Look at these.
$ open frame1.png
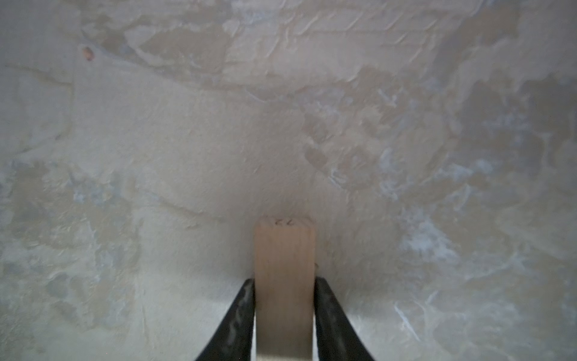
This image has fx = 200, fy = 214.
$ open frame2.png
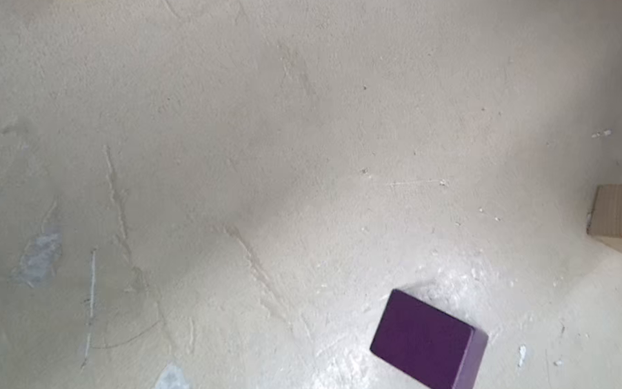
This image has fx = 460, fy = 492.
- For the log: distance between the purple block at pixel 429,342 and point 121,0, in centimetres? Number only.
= 19.2
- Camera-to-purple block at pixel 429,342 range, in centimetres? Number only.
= 21.0
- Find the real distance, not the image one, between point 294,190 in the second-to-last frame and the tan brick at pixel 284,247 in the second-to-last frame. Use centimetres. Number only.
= 2.4
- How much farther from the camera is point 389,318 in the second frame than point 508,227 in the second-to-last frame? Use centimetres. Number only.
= 13.4
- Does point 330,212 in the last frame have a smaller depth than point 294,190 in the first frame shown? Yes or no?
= no
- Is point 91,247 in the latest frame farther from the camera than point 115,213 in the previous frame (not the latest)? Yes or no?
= yes
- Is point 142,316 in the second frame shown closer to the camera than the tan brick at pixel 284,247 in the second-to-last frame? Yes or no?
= no
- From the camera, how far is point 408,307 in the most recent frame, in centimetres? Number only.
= 22.0
